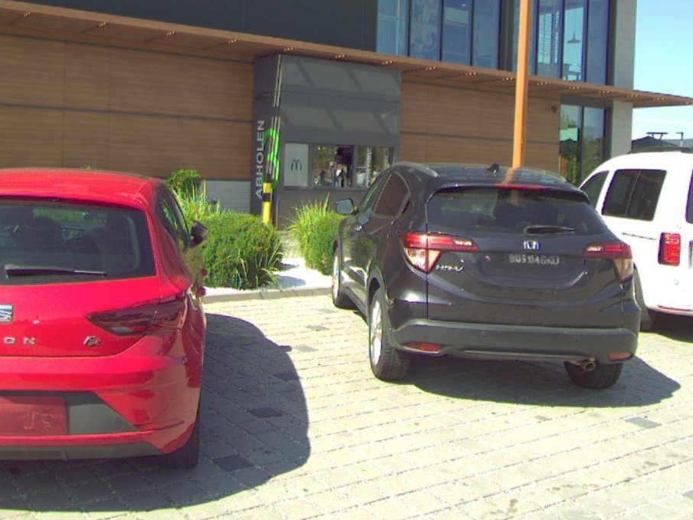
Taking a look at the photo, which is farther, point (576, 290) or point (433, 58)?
point (433, 58)

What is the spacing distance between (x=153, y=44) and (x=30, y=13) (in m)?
3.04

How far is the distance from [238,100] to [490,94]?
8.68m

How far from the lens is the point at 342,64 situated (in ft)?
57.4

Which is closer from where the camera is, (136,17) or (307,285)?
(307,285)

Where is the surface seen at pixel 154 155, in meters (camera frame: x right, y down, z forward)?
(-4.17, -2.16, 15.92)

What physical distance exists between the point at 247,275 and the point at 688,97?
22.7m

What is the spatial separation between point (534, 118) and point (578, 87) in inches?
70.4

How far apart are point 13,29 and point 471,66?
1139 cm

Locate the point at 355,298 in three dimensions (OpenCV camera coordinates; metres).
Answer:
(0.07, 0.34, 7.18)

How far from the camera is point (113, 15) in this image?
1337 centimetres

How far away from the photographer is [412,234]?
17.6 feet

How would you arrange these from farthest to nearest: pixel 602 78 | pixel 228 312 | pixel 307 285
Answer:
pixel 602 78, pixel 307 285, pixel 228 312

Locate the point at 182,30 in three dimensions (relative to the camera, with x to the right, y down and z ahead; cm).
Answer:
(-336, -453, 1497)

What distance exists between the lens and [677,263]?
7.77m

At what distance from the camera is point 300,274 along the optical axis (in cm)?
962

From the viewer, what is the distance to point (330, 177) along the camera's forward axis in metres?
17.7

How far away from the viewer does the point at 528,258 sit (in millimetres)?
5292

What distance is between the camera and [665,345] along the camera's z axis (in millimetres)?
7462

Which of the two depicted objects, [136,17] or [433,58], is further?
[433,58]

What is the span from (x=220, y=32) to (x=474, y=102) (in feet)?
31.5

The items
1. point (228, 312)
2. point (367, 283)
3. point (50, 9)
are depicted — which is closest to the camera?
point (367, 283)

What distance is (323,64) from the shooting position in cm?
1711
